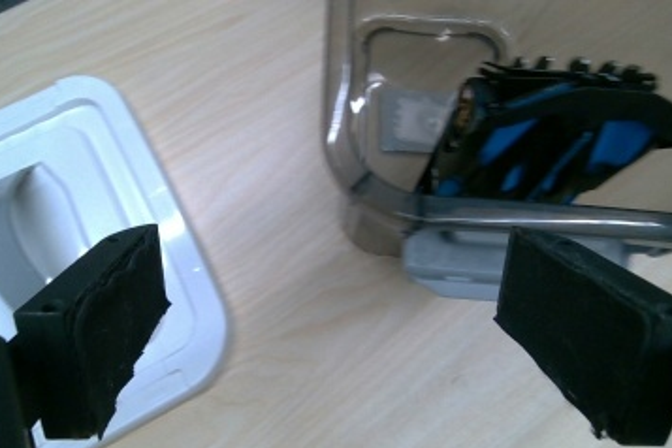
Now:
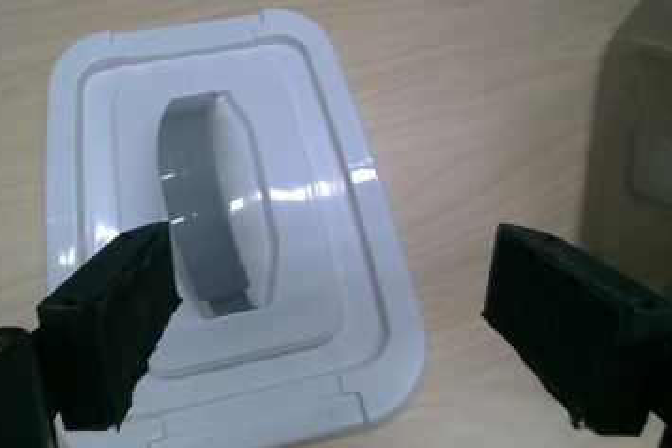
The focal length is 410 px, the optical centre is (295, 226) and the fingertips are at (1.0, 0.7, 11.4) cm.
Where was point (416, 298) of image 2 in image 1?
[215, 285]
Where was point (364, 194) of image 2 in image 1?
[163, 217]
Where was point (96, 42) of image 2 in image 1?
out of view
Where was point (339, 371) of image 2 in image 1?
[165, 358]
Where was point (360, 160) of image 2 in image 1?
[156, 190]
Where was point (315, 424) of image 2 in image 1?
[154, 402]
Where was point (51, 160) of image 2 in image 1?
out of view
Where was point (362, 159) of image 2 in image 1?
[157, 188]
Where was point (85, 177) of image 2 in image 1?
out of view
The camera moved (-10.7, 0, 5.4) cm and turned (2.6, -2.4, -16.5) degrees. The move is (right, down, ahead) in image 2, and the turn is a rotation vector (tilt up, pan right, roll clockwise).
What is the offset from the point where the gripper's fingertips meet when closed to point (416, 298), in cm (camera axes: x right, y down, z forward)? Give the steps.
Match in image 1: (215, 285)
Lens distortion: small
With the camera's turn undone = (215, 285) rotated by (-2.6, 2.4, 16.5) degrees = (216, 281)
Disparity in x = 216 − 416 = -200 px
Pixels from centre = 216 − 295 = -79 px
Depth = (focal length × move right − pixels from centre × move ahead) / disparity = (410 × (-10.7) − (-79) × 5.4) / (-200) = (-4387 − (-426.6)) / (-200) = -3960.4 / (-200) = 19.8 cm
Right of the camera = (x − centre x) × depth / focal length = (416 − 295) × 19.8 / 410 = 5.8 cm
Down from the camera = (y − centre y) × depth / focal length = (298 − 226) × 19.8 / 410 = 3.5 cm
From the fingertips = (right, down, depth) − fingertips = (5.8, 3.5, 19.8) − (1.0, 0.7, 11.4) = (4.8, 2.8, 8.4) cm
Between the fingers? no
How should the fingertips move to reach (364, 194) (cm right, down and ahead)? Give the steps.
Match in image 1: (163, 217)
Lens distortion: small
With the camera's turn undone = (163, 217) rotated by (-2.6, 2.4, 16.5) degrees = (187, 201)
Disparity in x = 187 − 364 = -177 px
Pixels from centre = 187 − 295 = -108 px
Depth = (focal length × move right − pixels from centre × move ahead) / disparity = (410 × (-10.7) − (-108) × 5.4) / (-177) = (-4387 − (-583.2)) / (-177) = -3803.8 / (-177) = 21.5 cm
Right of the camera = (x − centre x) × depth / focal length = (364 − 295) × 21.5 / 410 = 3.6 cm
Down from the camera = (y − centre y) × depth / focal length = (194 − 226) × 21.5 / 410 = -1.7 cm
From the fingertips = (right, down, depth) − fingertips = (3.6, -1.7, 21.5) − (1.0, 0.7, 11.4) = (2.6, -2.4, 10.1) cm
Between the fingers? no
